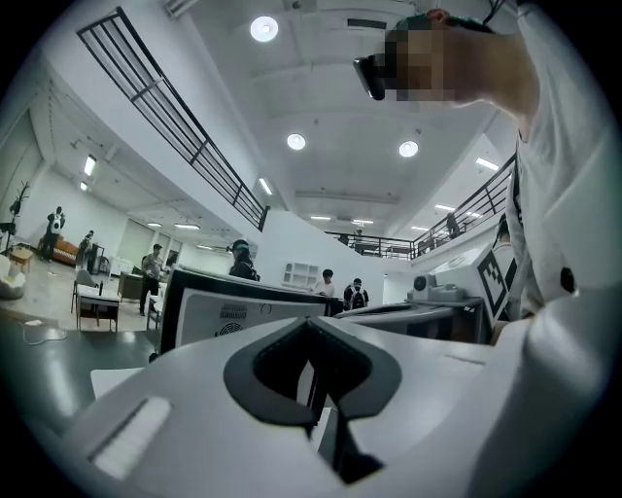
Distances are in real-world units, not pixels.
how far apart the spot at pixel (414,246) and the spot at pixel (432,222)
8.9 feet
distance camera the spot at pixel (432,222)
21.9 feet
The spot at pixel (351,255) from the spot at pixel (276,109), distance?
17.1 feet
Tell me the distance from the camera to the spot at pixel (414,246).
19.0 feet
